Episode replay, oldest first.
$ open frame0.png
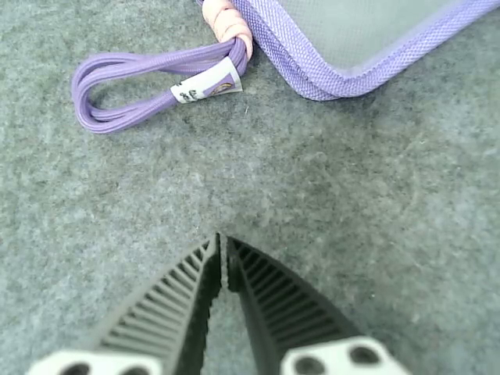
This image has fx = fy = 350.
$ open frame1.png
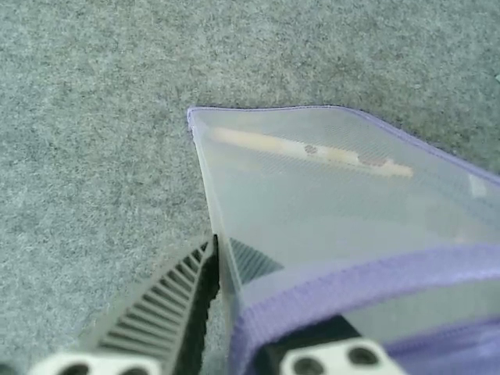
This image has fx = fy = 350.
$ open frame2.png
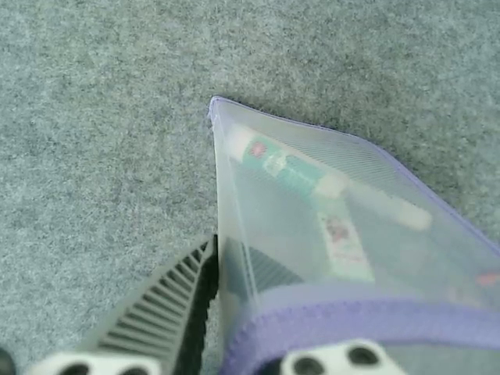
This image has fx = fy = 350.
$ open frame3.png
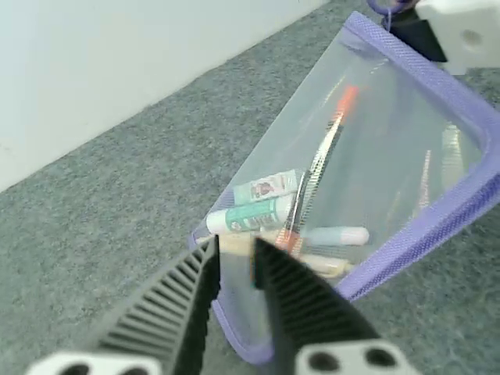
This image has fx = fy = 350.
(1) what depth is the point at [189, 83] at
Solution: 50 centimetres
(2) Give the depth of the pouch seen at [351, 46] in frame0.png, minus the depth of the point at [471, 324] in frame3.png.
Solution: -6 centimetres
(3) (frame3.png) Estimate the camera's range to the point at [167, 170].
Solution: 39 centimetres
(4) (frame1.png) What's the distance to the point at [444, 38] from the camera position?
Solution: 30 centimetres
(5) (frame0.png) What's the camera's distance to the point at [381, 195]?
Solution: 16 centimetres
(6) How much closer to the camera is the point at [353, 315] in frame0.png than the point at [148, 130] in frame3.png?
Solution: 30 centimetres
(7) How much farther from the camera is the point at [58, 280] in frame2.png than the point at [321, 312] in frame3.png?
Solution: 16 centimetres
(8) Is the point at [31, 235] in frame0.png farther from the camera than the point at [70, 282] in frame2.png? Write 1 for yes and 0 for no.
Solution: 0
